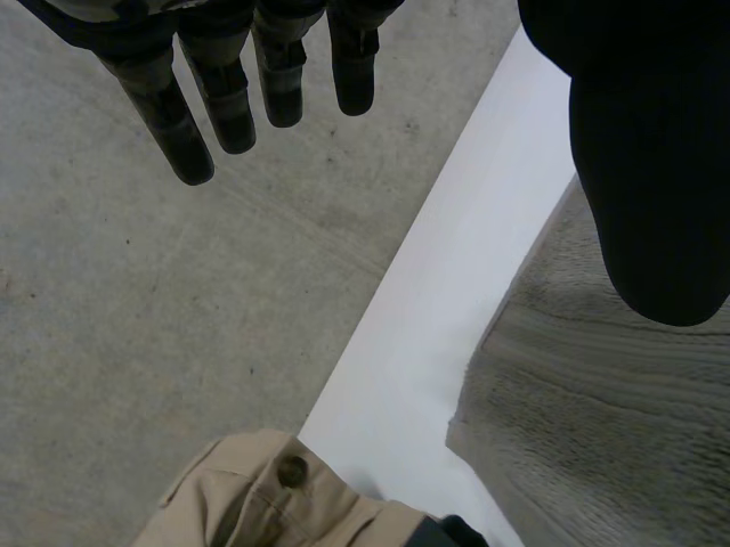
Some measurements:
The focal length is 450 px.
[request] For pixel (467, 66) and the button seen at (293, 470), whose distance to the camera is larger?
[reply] pixel (467, 66)
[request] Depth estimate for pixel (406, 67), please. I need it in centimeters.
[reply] 67 centimeters
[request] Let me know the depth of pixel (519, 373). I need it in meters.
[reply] 0.26 meters
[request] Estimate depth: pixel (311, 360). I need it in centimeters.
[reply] 63 centimeters
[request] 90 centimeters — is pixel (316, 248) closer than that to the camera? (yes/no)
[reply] yes
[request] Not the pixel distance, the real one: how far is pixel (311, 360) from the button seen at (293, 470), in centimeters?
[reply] 36 centimeters
